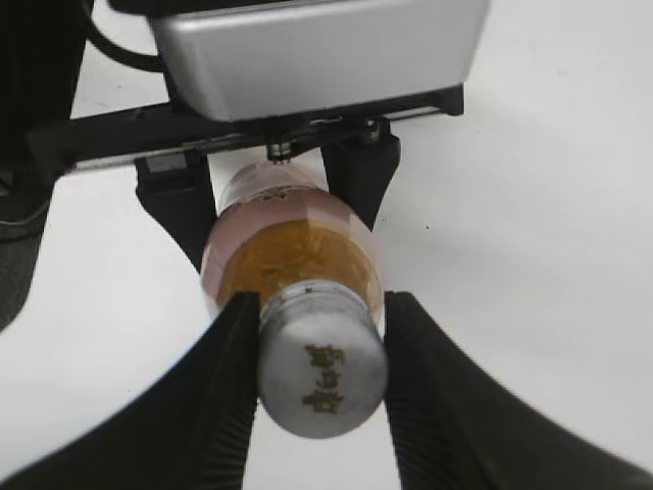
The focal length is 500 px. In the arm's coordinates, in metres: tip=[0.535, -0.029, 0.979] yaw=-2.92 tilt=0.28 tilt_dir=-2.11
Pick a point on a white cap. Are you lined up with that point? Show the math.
White cap: pixel (323, 373)
Going straight down, the gripper lands at: (324, 331)
Offset right in the picture ≈ -0.004 m
Offset up in the picture ≈ 0.000 m
Picture right, in the arm's axes = (cos(yaw), sin(yaw)) = (cos(-2.92), sin(-2.92)) = (-0.976, -0.220)
Picture up, in the arm's axes = (-sin(yaw), cos(yaw)) = (0.220, -0.976)
Move = offset right × picture right + offset up × picture up = -0.004 × (-0.976, -0.220) + 0.000 × (0.220, -0.976) = (0.004, 0.001) m
New position = tip + move = (0.535, -0.029) + (0.004, 0.001) = (0.539, -0.028) m
Distance to move = √(0.004² + 0.001²) = 0.004 m
Lined up (within 0.02 m)? 0.004 < 0.02, so yes
